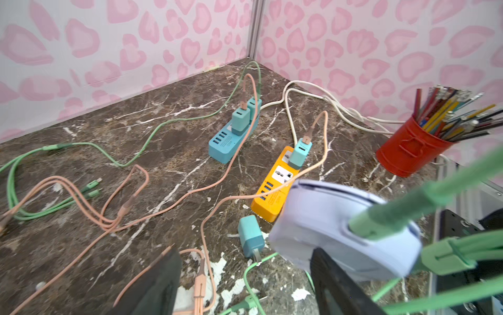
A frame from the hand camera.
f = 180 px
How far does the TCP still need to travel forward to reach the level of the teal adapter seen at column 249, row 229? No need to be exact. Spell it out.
one hundred twenty-five millimetres

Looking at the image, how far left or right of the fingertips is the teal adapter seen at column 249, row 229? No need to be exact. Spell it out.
right four millimetres

